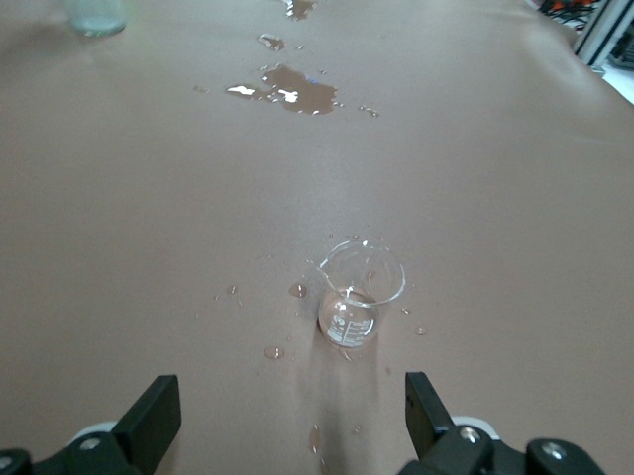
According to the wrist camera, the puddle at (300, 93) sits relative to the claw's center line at 20.7 cm up.
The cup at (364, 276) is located 15.6 cm from the end effector's fingertips.
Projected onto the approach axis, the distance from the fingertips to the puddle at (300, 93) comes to 35.1 cm.
